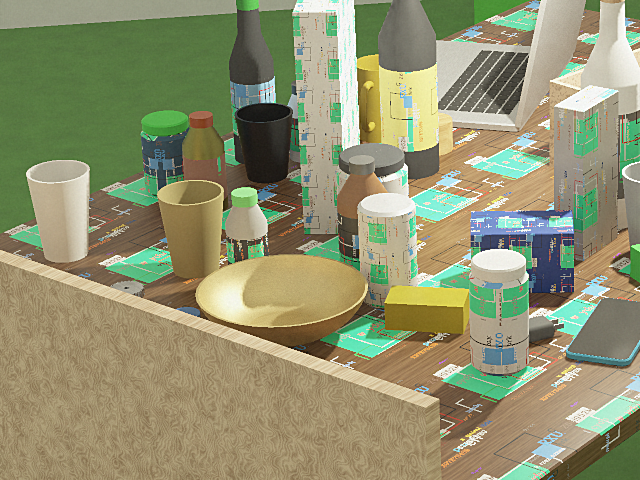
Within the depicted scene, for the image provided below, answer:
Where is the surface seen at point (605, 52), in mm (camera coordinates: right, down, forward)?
(343, -226, 2581)

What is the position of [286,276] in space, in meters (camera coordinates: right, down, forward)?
(-0.039, 0.043, 2.500)

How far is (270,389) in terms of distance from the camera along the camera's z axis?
6.668 feet

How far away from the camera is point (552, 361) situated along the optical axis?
2332 millimetres

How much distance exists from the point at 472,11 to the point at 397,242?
3.56 metres

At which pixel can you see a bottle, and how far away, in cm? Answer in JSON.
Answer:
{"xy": [204, 152], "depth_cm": 272.3}

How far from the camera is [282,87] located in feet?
17.76

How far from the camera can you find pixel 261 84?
2.87 m

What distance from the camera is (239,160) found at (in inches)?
114.84

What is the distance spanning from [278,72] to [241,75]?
8.755 ft

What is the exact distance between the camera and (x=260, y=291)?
2490 millimetres

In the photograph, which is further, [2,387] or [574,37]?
[574,37]

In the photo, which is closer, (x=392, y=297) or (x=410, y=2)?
(x=392, y=297)

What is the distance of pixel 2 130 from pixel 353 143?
2.60 metres

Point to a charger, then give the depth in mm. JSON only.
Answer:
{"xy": [543, 328], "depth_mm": 2371}

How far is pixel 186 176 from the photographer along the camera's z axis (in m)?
2.75

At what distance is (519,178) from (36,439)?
2.684 feet

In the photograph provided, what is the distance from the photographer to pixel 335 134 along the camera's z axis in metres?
2.62

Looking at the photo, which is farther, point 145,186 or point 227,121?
point 227,121
